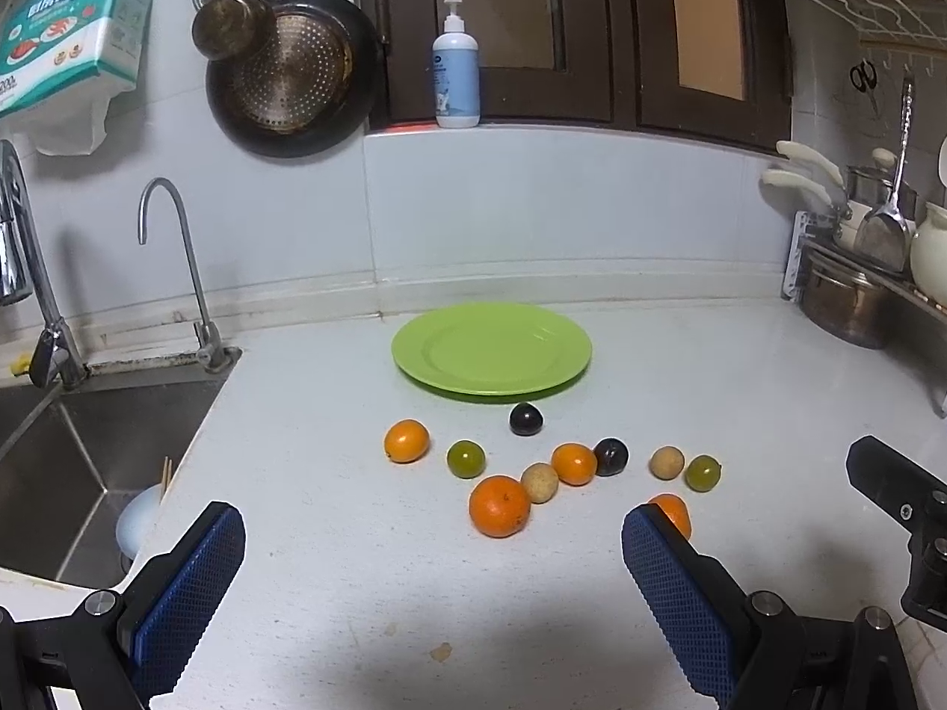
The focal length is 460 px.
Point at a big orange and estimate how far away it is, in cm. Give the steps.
Position in the image: (499, 506)
Endpoints: (499, 475), (499, 538)
Span in the image = 538 - 475 = 63 px
Physical span: about 4.1 cm
Distance = focal length * physical span / span in the image = 460 * 4.1 / 63 = 29.9 cm
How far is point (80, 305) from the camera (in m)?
0.594
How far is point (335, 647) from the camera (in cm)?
22.5
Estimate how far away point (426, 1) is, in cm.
48.2
